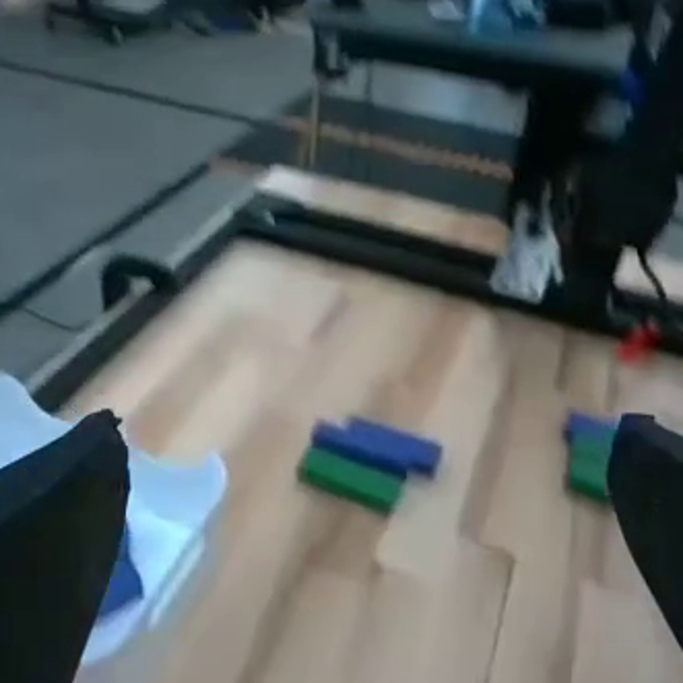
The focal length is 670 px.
To get the tool pointing straight at the dark blue block located at (419, 448), which way do I go and by how much in cm? Round it. Reply in plain English.
Answer:
Depth aside, aligning with the dark blue block located at (419, 448) needs a move of 7 centimetres right and 20 centimetres down.
I need the distance from the fingertips to the green block located at (337, 475). (Unit: cm) Round it. Reply in plain English.
Answer:
The Euclidean distance from the gripper fingertips to the green block located at (337, 475) is 38 centimetres.
Would the dark blue block located at (419, 448) remain out ahead of the end effector after it moves 60 centimetres forward? Answer yes or no.
Answer:
No
